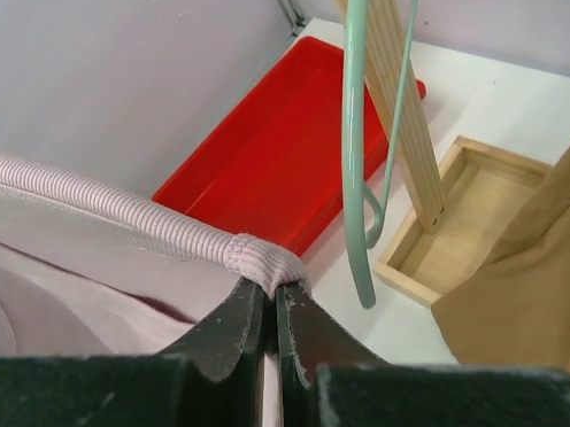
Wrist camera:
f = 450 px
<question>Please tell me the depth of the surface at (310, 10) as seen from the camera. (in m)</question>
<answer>0.976 m.</answer>
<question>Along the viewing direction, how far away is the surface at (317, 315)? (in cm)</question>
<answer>9.5 cm.</answer>
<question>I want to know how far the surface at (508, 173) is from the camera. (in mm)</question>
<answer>635 mm.</answer>
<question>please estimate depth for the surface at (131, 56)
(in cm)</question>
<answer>80.9 cm.</answer>
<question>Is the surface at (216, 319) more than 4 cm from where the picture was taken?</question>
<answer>Yes.</answer>
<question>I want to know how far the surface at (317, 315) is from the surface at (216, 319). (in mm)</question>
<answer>21 mm.</answer>
